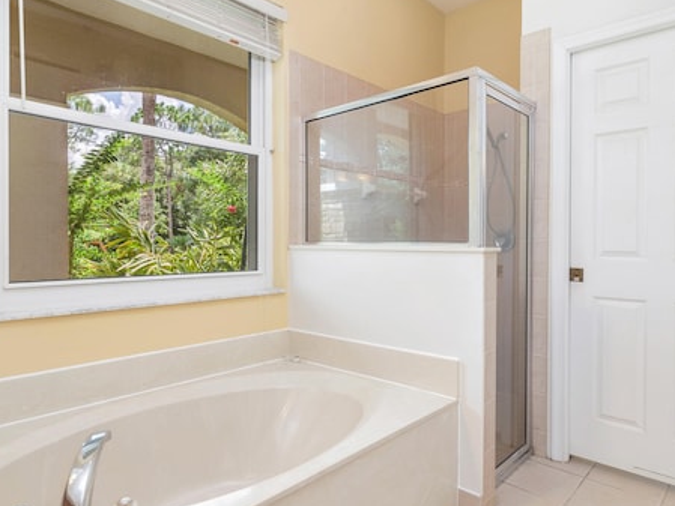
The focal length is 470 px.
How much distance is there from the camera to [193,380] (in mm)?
2067

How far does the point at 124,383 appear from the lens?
186cm

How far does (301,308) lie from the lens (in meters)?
2.43

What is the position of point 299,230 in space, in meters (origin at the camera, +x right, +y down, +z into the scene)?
(-0.20, -0.12, 2.49)

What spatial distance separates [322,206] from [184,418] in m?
1.20

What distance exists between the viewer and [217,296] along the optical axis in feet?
7.15

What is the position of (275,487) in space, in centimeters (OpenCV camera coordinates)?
(-16, 59, 120)

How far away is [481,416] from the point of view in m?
1.80

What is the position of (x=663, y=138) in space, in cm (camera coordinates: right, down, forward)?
(138, -48, 198)

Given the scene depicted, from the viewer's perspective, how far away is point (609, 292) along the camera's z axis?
214 cm

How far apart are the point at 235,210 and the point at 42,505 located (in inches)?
54.5

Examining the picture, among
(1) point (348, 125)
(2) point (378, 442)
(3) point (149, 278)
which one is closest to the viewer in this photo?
(2) point (378, 442)

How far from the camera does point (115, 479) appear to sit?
164 centimetres

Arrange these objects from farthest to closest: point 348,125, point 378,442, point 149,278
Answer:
1. point 348,125
2. point 149,278
3. point 378,442

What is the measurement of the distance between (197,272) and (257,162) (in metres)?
0.64

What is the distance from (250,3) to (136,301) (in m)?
1.45

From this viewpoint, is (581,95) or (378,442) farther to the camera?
(581,95)

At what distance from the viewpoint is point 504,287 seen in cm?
208

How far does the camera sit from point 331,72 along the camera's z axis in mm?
2639

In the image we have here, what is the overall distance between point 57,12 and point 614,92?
232 centimetres

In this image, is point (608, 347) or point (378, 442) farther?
point (608, 347)

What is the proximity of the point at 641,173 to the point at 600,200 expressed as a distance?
192 mm
